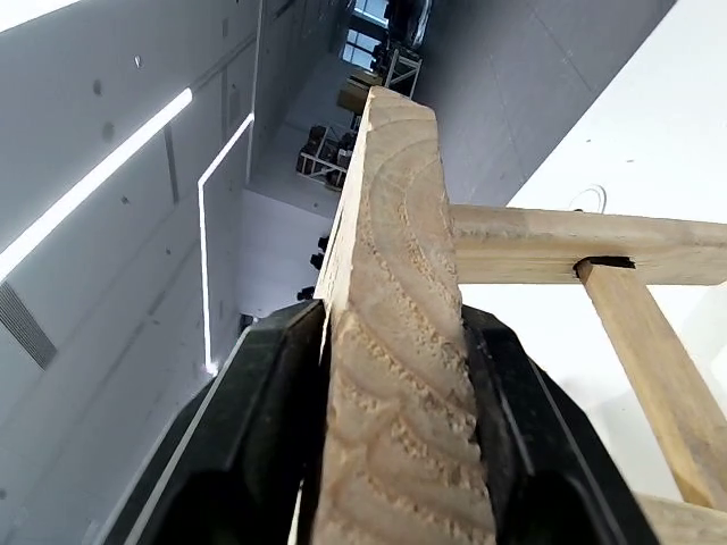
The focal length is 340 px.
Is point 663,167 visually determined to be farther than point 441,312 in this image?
Yes

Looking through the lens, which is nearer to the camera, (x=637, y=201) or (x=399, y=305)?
(x=399, y=305)

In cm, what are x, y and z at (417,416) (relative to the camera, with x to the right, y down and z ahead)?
(0.8, 2.4, 6.4)

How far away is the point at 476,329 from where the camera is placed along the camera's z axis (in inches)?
2.82

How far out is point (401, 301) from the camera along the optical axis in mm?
77

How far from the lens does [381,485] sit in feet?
0.20

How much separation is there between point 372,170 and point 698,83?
1.010ft

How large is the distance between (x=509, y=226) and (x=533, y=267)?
0.088 ft

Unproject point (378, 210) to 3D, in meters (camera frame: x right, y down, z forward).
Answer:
(0.001, -0.022, 0.094)

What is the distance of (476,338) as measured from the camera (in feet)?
0.23

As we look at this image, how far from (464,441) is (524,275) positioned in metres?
0.10

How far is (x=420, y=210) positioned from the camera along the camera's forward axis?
97 millimetres

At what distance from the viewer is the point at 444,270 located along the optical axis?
0.09 meters

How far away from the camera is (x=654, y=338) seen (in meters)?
0.13

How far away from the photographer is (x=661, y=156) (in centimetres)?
26.9

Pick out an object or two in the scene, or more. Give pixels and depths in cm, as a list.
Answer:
- crossbar (568, 245): 13.3 cm

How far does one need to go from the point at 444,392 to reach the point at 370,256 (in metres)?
0.04

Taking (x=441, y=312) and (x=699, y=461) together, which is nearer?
(x=441, y=312)
